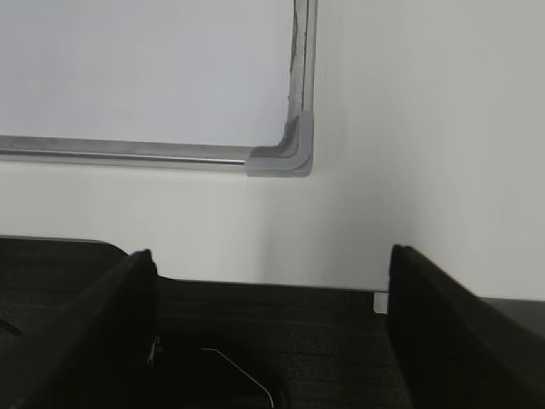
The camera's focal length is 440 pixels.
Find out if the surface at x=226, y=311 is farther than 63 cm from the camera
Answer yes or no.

Yes

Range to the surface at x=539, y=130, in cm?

32.2 cm

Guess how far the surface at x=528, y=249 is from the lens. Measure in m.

0.302 m

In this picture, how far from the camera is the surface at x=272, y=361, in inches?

42.0 in

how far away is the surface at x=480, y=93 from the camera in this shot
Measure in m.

0.334 m

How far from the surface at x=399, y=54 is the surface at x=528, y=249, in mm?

172 mm

